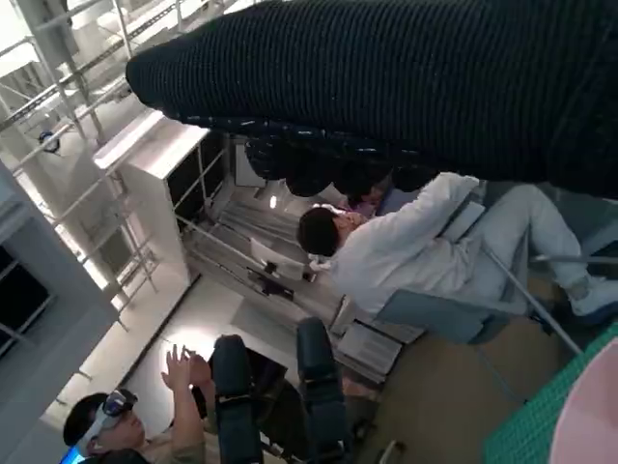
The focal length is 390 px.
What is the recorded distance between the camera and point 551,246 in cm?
135.9

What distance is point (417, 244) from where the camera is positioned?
1.323 metres

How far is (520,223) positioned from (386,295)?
0.542 m

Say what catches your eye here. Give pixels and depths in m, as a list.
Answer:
- seated person [406,251]: 1.324 m

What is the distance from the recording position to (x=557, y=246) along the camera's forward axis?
135.0cm

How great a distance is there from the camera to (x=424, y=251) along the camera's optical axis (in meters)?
1.357

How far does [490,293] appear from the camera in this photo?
4.239 feet

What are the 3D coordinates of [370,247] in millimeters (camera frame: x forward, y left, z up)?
(1332, -213, -60)

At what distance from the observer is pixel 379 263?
4.381 feet

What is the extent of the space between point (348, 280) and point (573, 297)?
2.584 feet

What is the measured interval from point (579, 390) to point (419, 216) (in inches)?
39.97

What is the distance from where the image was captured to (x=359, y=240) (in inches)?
53.26

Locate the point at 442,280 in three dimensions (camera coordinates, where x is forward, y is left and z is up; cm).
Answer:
(131.1, -45.6, -17.0)

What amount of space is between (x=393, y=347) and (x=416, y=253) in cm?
278.9

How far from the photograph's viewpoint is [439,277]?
1313mm
